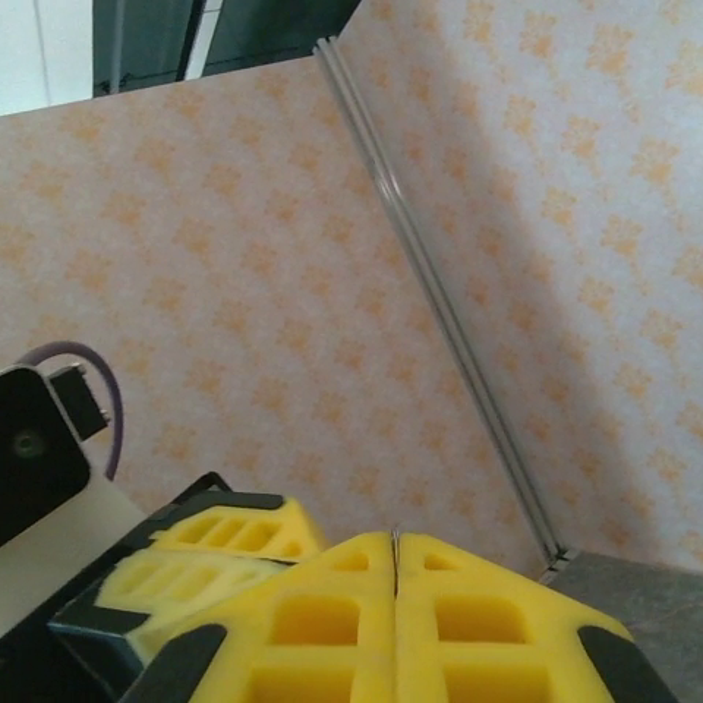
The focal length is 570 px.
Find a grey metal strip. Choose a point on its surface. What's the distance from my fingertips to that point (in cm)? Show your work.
Where the fingertips would meet: pixel (403, 562), depth ≈ 9.3 cm
Grey metal strip: pixel (331, 62), depth ≈ 92.1 cm
Forward = object depth - fingertip depth = 92.1 - 9.3 = 82.8 cm
Right of the fingertips ≈ -11.3 cm
Down from the fingertips ≈ -49.5 cm
Total distance = √(forward² + right² + down²) = √(82.8² + (-11.3)² + (-49.5)²) = 97.1 cm
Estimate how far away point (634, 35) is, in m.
0.564
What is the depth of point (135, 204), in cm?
77.1
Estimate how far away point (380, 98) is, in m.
0.905
